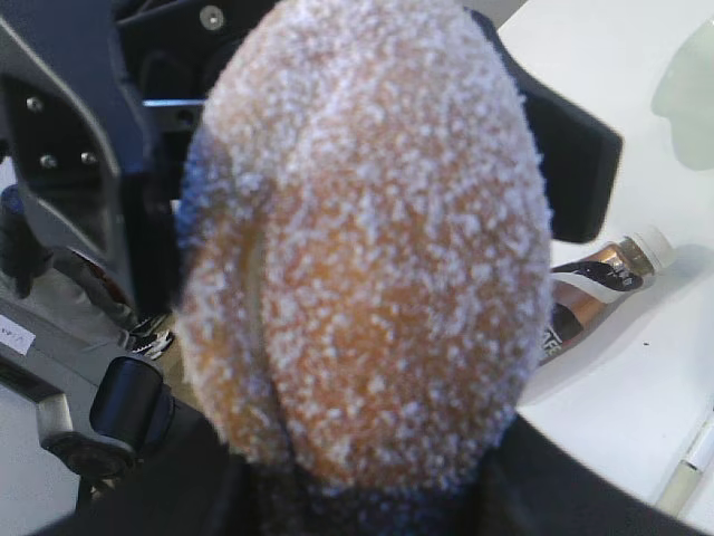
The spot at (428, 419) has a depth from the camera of 68 millimeters.
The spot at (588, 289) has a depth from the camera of 376 millimeters.
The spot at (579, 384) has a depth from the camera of 389 millimeters.
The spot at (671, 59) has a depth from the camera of 495 millimeters.
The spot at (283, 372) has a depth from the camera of 69 millimeters.
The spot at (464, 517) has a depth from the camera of 79 millimeters.
